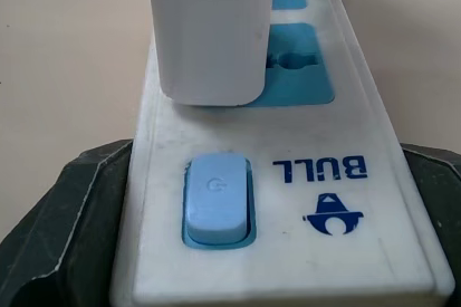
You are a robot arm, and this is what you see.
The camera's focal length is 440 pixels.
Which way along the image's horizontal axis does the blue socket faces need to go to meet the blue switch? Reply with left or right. left
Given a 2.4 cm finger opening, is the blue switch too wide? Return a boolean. False
